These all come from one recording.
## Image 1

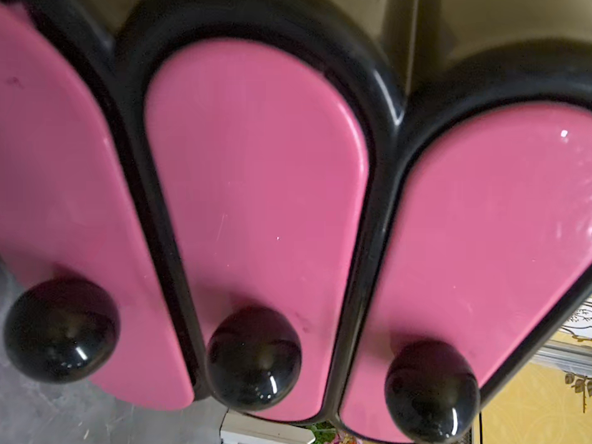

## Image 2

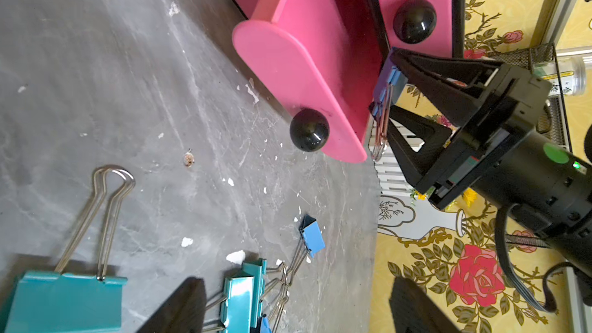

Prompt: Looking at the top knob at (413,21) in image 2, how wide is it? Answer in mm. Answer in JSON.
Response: {"answer_mm": 29}

